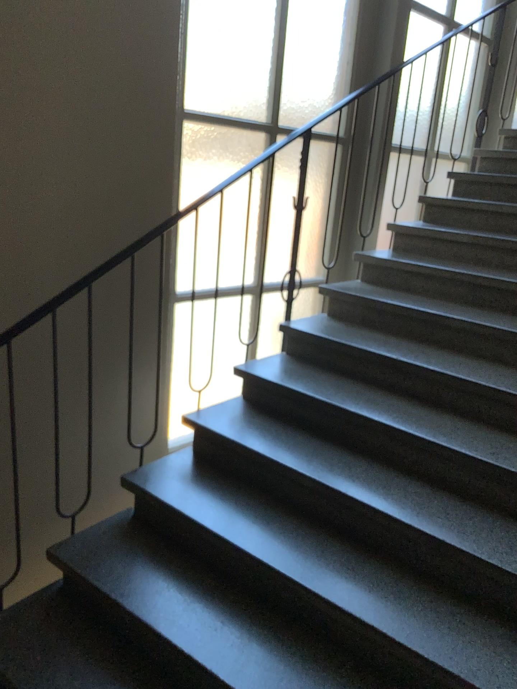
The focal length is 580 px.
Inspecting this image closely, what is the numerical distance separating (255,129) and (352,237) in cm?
102

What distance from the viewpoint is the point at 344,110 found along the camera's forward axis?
9.47 ft

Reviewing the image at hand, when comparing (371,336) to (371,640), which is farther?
(371,336)

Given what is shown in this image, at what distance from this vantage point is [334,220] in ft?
12.4

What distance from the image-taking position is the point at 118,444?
261cm

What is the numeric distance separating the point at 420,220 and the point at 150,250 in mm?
1812

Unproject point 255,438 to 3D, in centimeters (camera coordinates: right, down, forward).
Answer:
(-1, 41, 233)

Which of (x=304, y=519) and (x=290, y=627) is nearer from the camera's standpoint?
(x=290, y=627)

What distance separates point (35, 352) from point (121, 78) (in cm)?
109

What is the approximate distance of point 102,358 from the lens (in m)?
2.44

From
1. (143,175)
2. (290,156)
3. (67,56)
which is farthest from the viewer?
(290,156)

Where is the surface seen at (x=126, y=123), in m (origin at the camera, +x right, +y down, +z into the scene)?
(-0.51, -0.83, 2.26)

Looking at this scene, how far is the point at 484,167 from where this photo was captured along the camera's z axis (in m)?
3.67

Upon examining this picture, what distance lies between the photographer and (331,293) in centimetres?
301

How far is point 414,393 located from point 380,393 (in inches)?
5.7

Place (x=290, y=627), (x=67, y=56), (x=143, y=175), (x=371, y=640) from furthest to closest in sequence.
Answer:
(x=143, y=175) > (x=67, y=56) > (x=290, y=627) > (x=371, y=640)

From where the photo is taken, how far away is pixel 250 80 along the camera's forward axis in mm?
3020

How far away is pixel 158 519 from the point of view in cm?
216

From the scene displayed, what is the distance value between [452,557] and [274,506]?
642 mm

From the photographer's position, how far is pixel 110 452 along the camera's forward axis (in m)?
2.58

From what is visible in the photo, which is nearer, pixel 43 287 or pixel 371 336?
pixel 43 287

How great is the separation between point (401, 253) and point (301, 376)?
119cm

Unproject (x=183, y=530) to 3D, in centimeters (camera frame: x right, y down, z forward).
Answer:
(-27, 70, 210)
